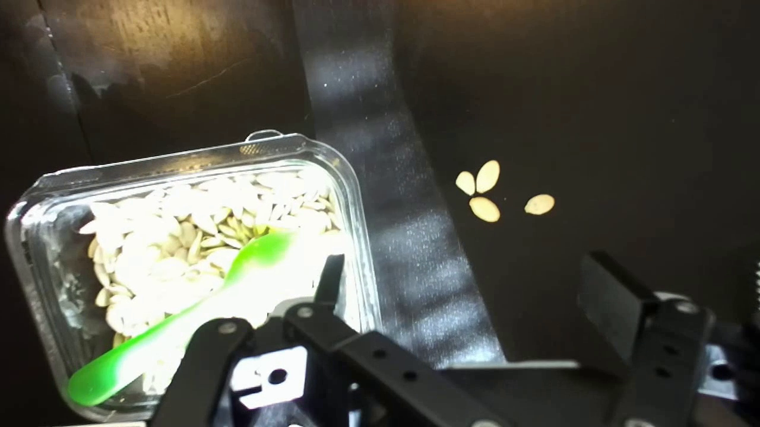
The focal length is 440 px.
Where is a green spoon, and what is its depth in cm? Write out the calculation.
Pixel: (273, 254)
Edges: (69, 395), (303, 235)
Apparent size = √((303 − 69)² + (395 − 235)²) = 283 px
Actual size ≈ 15.6 cm
Depth = focal length × actual size ÷ apparent size = 440 × 15.6 ÷ 283 = 24.3 cm
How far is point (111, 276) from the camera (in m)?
0.267
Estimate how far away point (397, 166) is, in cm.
28.6
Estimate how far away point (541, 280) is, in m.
0.304
